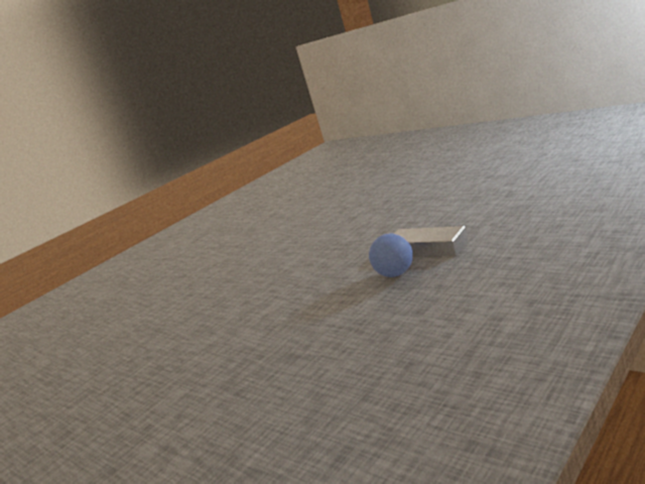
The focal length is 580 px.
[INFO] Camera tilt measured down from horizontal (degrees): 20 degrees
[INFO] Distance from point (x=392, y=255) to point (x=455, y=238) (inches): 3.7in
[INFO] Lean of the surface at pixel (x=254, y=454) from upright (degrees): 90 degrees
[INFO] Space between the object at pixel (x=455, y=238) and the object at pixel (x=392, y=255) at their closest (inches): 0.8in
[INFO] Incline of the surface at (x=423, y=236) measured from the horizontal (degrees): 1 degree
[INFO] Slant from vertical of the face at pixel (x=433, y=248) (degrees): 0 degrees
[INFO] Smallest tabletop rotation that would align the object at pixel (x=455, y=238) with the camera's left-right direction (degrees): 33 degrees
